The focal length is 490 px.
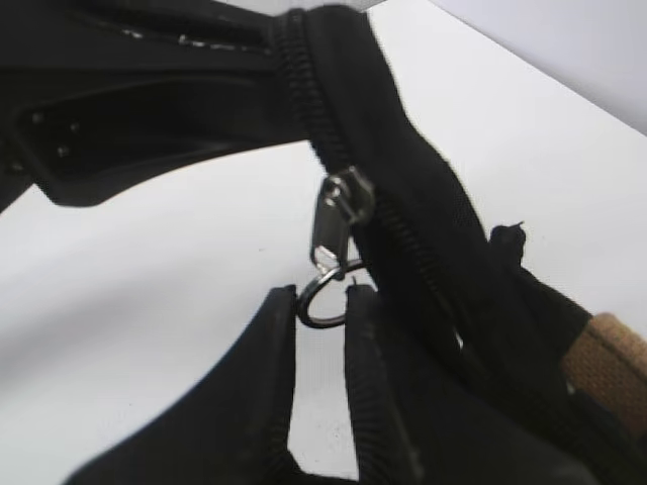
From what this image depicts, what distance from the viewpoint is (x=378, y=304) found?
106mm

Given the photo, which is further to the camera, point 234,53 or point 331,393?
point 331,393

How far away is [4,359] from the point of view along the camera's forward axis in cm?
36.0

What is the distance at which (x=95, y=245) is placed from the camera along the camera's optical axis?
0.417 metres

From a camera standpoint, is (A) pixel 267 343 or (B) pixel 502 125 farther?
(B) pixel 502 125

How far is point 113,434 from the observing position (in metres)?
0.308

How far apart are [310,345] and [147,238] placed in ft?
0.577

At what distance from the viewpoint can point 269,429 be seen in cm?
6.8

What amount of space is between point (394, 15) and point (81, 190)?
534 mm

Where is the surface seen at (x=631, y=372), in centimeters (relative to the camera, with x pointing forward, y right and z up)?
(11.4, 7.0, -3.4)

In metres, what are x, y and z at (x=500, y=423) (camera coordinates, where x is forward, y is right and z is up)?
(0.067, 0.024, -0.027)

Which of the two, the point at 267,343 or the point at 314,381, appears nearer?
the point at 267,343

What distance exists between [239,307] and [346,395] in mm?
100

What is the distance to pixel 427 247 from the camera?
96 mm

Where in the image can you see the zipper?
(339,217)

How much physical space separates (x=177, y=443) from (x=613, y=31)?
471 mm

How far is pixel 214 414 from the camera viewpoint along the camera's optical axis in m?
0.069

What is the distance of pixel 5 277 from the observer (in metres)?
0.414
